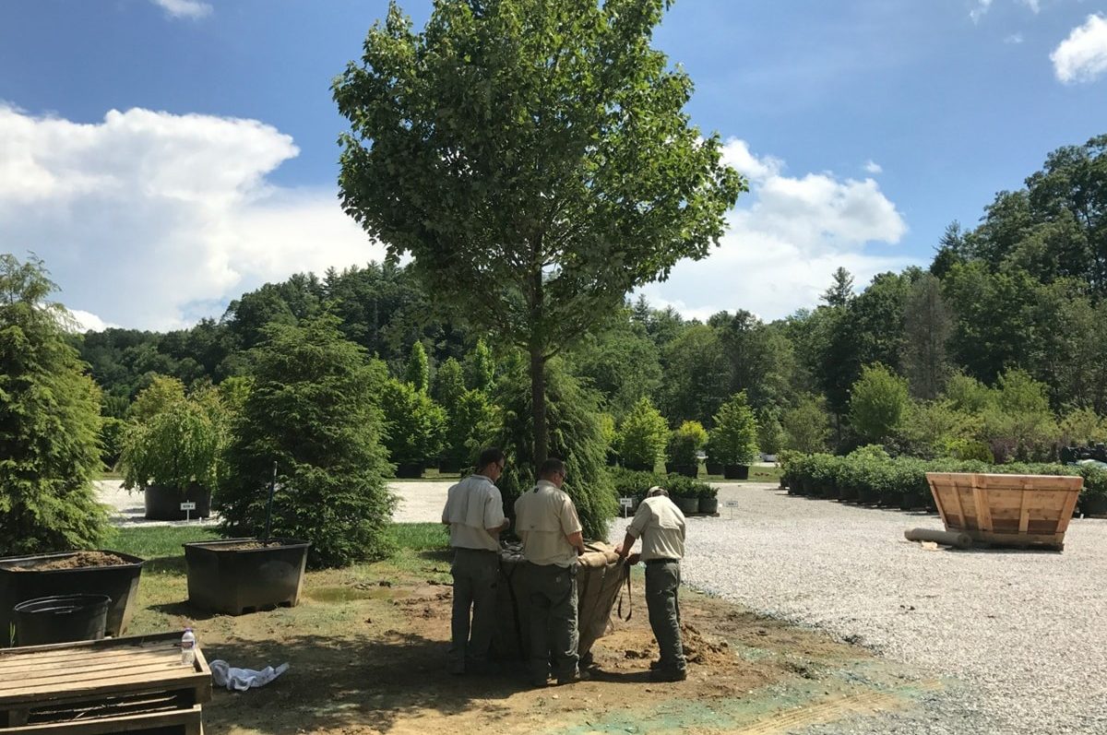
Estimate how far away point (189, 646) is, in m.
4.385
